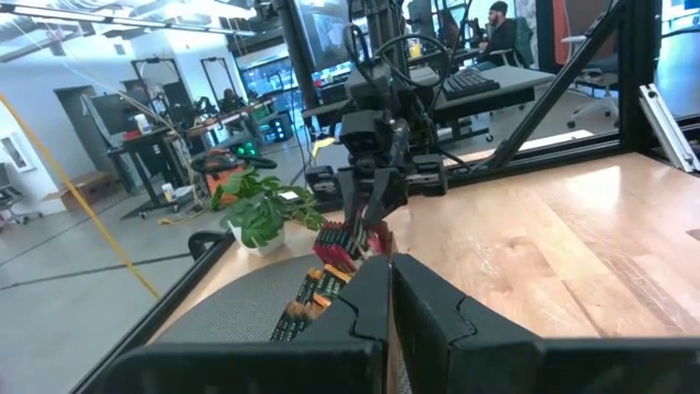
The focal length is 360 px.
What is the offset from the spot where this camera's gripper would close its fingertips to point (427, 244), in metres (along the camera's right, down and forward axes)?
(0.093, 0.041, 0.384)

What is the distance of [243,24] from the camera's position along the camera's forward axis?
5022 millimetres

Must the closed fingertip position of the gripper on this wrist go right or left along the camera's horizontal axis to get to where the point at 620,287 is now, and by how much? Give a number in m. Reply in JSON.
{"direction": "right", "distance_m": 0.240}

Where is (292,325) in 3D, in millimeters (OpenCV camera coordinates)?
(-48, 98, 278)

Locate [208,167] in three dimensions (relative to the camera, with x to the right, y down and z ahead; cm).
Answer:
(-149.4, -34.1, 364.8)

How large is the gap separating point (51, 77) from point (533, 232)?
6070 mm

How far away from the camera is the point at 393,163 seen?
441 mm

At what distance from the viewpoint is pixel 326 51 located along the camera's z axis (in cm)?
119.4

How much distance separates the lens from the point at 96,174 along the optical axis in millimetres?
5063

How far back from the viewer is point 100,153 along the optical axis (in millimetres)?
5027

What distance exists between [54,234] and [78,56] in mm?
2387

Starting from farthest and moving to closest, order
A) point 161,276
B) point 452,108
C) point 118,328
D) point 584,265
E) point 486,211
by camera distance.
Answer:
point 161,276 > point 118,328 > point 452,108 > point 486,211 > point 584,265

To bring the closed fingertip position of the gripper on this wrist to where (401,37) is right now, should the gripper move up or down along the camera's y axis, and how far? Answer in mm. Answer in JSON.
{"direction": "up", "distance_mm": 270}

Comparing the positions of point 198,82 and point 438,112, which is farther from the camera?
point 198,82

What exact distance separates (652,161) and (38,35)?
6.389 m

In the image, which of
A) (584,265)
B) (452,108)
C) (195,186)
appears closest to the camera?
(584,265)

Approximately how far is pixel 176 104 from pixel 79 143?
179.3 centimetres

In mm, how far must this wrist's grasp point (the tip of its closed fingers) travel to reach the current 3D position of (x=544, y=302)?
296

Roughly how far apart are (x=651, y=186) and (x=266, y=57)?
5137mm

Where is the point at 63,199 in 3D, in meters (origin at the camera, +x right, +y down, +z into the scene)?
(-4.240, -0.019, 5.137)

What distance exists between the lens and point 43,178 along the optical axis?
5.025m

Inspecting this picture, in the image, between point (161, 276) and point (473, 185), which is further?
point (161, 276)

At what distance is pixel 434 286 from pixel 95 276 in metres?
3.932

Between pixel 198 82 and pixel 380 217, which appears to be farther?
pixel 198 82

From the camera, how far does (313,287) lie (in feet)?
1.135

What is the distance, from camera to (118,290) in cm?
274.0

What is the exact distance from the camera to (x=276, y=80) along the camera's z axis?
4.835 m
